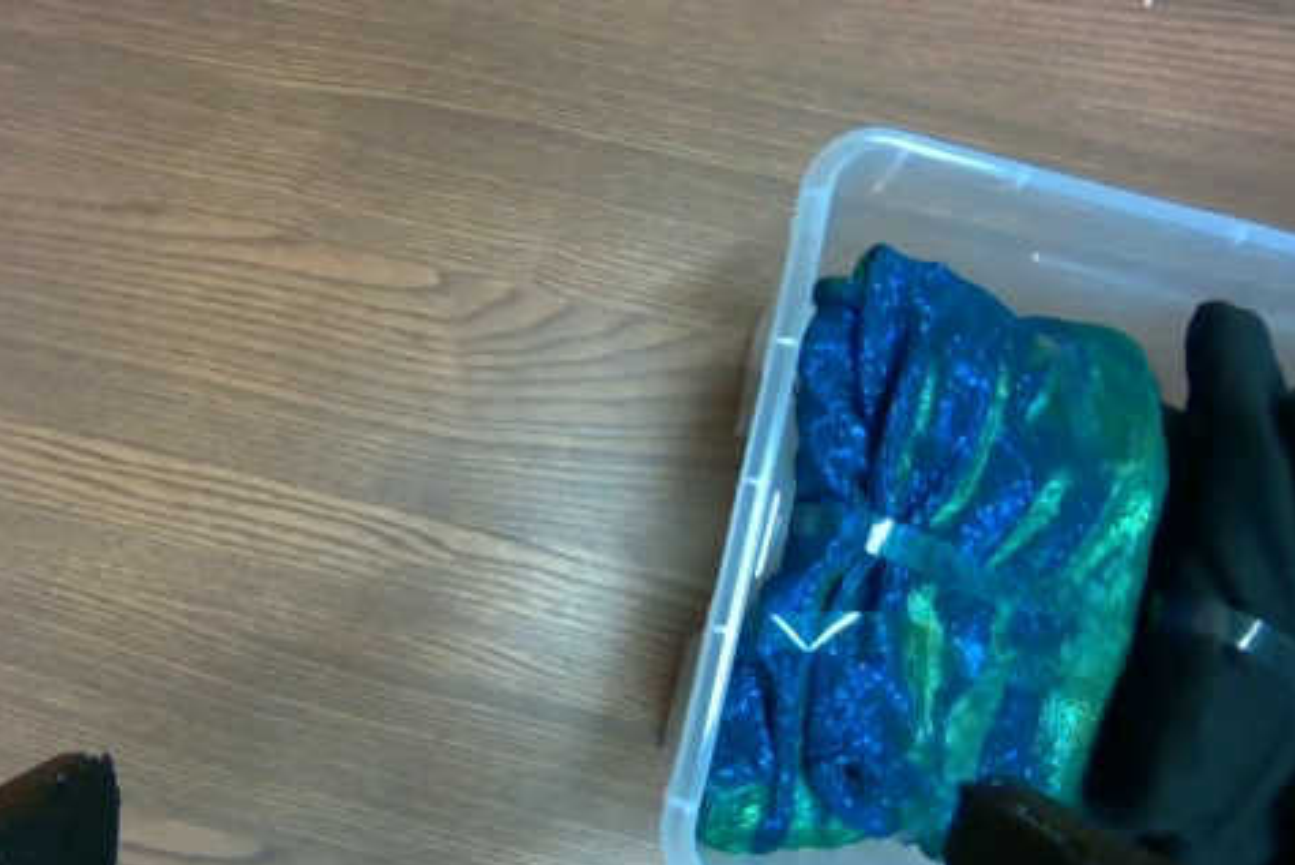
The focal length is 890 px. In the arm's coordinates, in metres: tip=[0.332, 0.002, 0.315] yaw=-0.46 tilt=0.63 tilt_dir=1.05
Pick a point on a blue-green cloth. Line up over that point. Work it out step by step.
Blue-green cloth: pixel (947, 590)
Where the gripper would land: (509, 682)
Offset right in the image ≈ 0.148 m
Offset up in the image ≈ 0.037 m
Image right, in the arm's axes = (cos(yaw), sin(yaw)) = (cos(-0.46), sin(-0.46)) = (0.896, -0.444)
Image up, in the arm's axes = (-sin(yaw), cos(yaw)) = (0.444, 0.896)
Move = offset right × image right + offset up × image up = 0.148 × (0.896, -0.444) + 0.037 × (0.444, 0.896) = (0.149, -0.033) m
Goal = tip + move = (0.332, 0.002) + (0.149, -0.033) = (0.481, -0.031) m
Distance to move = √(0.149² + (-0.033)²) = 0.153 m
Lined up before moving (within 0.02 m)? 0.153 ≥ 0.02, so no
